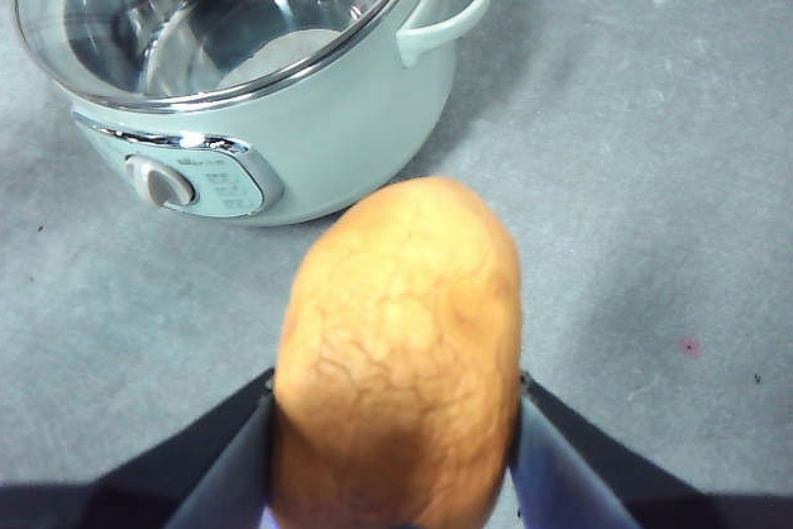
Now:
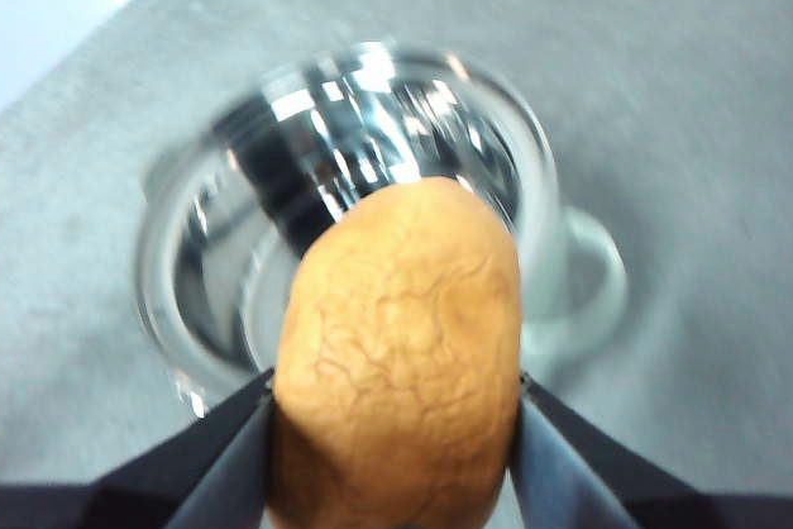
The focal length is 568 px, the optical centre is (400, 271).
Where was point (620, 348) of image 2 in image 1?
[500, 107]
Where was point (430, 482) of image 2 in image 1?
moved
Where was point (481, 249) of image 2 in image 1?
moved
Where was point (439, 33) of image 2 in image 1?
out of view
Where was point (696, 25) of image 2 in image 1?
out of view
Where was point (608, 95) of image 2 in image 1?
out of view
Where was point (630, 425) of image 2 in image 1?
[509, 165]
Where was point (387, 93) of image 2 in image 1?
out of view
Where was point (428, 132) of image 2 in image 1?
out of view
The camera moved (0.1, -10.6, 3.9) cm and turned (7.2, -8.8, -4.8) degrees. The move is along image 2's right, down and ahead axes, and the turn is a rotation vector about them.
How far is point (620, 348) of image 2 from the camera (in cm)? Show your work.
Match in image 1: (500, 107)
Lens distortion: small
Corrected for the turn = (500, 107) rotated by (-7.2, 8.8, 4.8) degrees = (600, 190)
Parallax in y = 190 - 348 = -158 px
Pixels from centre = 190 - 271 = -81 px
Depth = (focal length · move down - pixels from centre · move ahead) / parallax = (568 · (-10.6) - (-81) · 3.9) / (-158) = (-6020.8 - (-315.9)) / (-158) = -5704.9 / (-158) = 36.1 cm
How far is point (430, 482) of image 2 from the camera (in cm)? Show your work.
Match in image 1: it moved, so can't triangulate
Depth ≈ 9.5 cm
